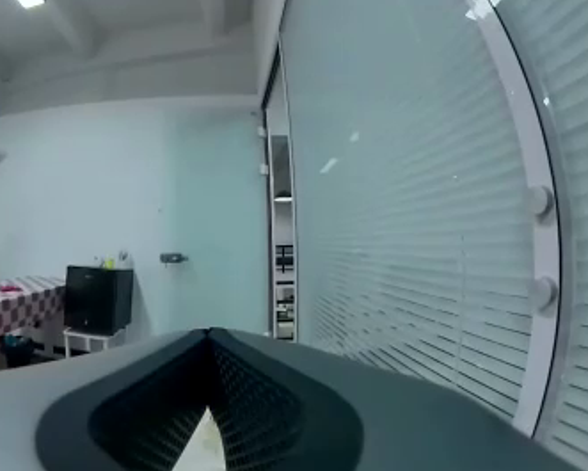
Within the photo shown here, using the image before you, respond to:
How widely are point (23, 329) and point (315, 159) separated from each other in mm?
2864

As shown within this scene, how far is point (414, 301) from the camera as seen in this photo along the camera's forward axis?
543mm

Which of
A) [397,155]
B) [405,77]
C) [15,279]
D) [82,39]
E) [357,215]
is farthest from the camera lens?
[82,39]

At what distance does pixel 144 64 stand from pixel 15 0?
156.2cm

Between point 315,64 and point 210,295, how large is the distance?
1.844m

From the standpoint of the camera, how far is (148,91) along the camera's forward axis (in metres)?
2.122

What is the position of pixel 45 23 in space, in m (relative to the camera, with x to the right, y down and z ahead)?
(-2.469, -2.207, 1.439)

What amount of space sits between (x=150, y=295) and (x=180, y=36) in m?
2.731

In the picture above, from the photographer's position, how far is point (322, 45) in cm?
83.8

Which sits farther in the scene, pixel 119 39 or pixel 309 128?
pixel 119 39

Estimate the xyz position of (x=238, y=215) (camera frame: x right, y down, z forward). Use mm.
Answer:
(-456, -161, 2210)

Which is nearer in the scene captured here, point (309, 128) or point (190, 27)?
point (309, 128)

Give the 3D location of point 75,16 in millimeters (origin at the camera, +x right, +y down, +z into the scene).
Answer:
(-2011, -2140, 1481)

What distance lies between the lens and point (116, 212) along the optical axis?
195.3cm

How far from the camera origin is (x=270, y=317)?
2.241 metres

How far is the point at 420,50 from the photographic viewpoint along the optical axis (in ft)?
1.405

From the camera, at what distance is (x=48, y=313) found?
139.6 cm

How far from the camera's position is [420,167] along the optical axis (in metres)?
0.500

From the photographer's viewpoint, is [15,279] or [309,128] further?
[15,279]

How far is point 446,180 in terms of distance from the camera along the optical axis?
439mm

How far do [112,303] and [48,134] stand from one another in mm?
1888

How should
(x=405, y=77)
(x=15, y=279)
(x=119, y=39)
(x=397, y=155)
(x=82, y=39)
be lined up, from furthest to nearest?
1. (x=119, y=39)
2. (x=82, y=39)
3. (x=15, y=279)
4. (x=397, y=155)
5. (x=405, y=77)

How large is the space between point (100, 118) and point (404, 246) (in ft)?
8.888
